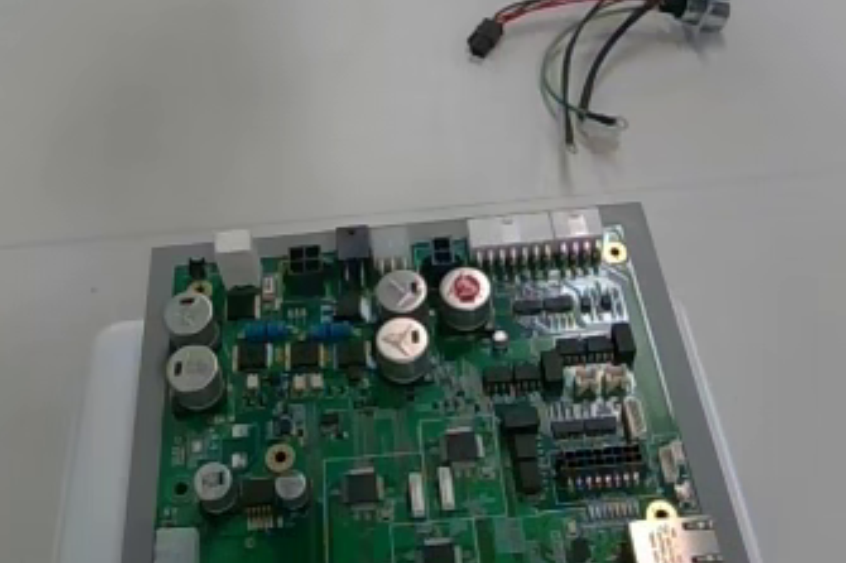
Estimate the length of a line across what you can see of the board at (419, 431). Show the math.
True size ≈ 17.1 cm
Opposite edges: (160, 448), (671, 416)
Apparent size = sqrt((671 - 160)^2 + (448 - 416)^2) = 512 px
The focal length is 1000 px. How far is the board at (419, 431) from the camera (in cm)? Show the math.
Distance from the camera = focal length * true size / apparent size = 1000 * 17.1 / 512 = 33.4 cm
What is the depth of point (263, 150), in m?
0.616
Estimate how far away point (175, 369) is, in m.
0.336
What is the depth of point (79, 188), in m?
0.608
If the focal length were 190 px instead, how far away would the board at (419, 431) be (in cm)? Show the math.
Distance from the camera = focal length * true size / apparent size = 190 * 17.1 / 512 = 6.3 cm
